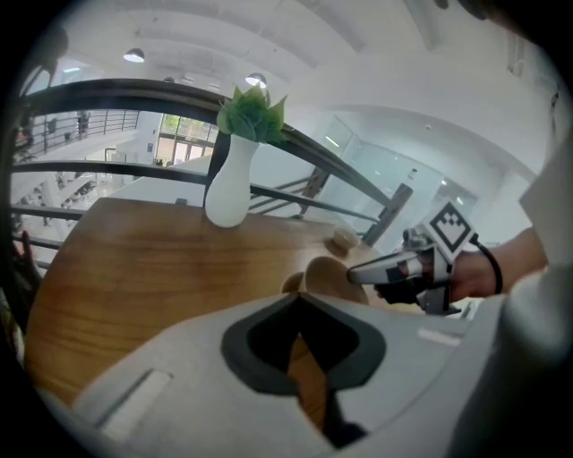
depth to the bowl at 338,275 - 0.2 m
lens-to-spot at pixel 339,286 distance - 0.2 m
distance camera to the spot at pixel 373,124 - 3.0 m
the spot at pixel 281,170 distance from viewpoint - 2.0 m
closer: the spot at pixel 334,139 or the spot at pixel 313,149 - the spot at pixel 313,149
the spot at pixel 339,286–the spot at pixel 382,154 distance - 4.2 m
